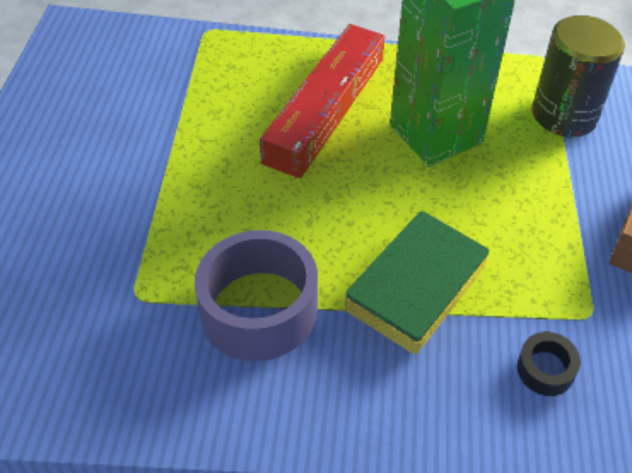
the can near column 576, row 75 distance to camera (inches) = 30.1
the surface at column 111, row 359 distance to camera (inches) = 26.8
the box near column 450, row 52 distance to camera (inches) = 27.2
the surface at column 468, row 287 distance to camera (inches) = 28.0
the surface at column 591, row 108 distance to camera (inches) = 31.4
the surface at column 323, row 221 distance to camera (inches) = 30.0
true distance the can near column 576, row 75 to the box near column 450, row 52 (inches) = 6.2
